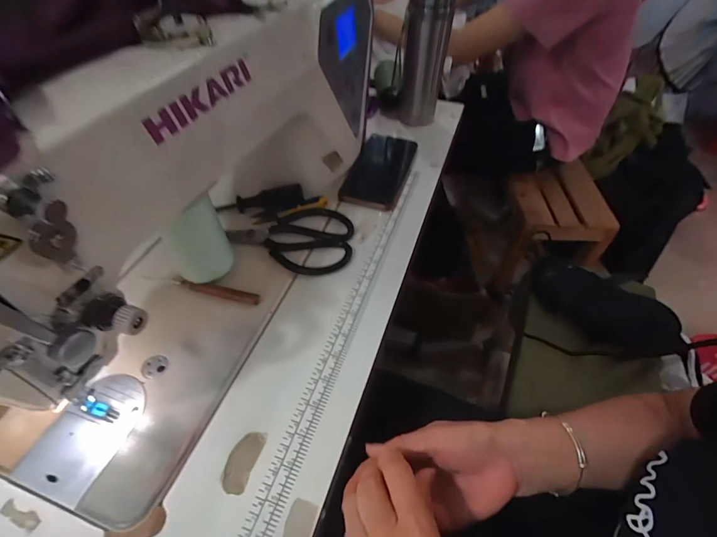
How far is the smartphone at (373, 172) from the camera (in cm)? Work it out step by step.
Edges: (392, 136), (364, 206)
True size parallel to the image plane: about 11.0 cm
Apparent size = sqrt((392 - 364)^2 + (206 - 136)^2) = 75 px
Focal length: about 370 px
Distance = focal length * true size / apparent size = 370 * 11.0 / 75 = 54.3 cm
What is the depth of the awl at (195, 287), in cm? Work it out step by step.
Edges: (145, 277), (257, 304)
True size parallel to the image plane: about 12.3 cm
Apparent size = sqrt((257 - 145)^2 + (304 - 277)^2) = 115 px
Distance = focal length * true size / apparent size = 370 * 12.3 / 115 = 39.6 cm
